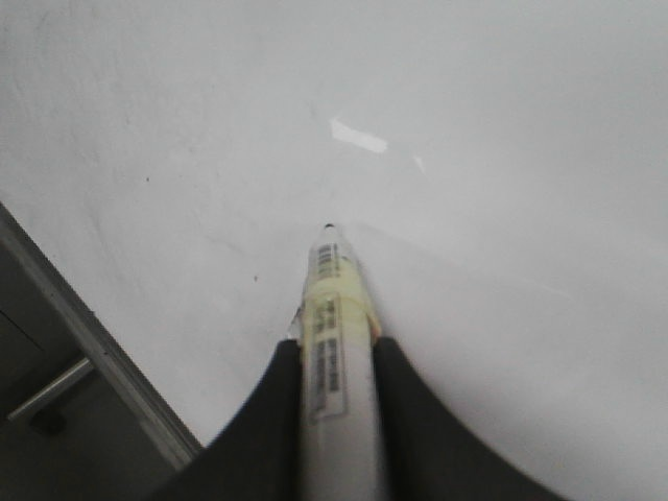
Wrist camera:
**Question:** Which is closest to the camera between the point at <334, 313> and the point at <185, 173>?
**Answer:** Closer: the point at <334, 313>

**Question:** Estimate how far from the lens the point at <645, 433> is. Roughly is fine.
**Answer:** Looks like 13cm.

**Question:** In terms of distance from the camera, does the point at <530, 30> exceed the point at <115, 128>? Reply YES or NO.
**Answer:** NO

**Question:** What depth would a depth sensor at the camera report for the point at <435, 300>? Roughly is fine.
**Answer:** The point at <435, 300> sits about 16cm away.

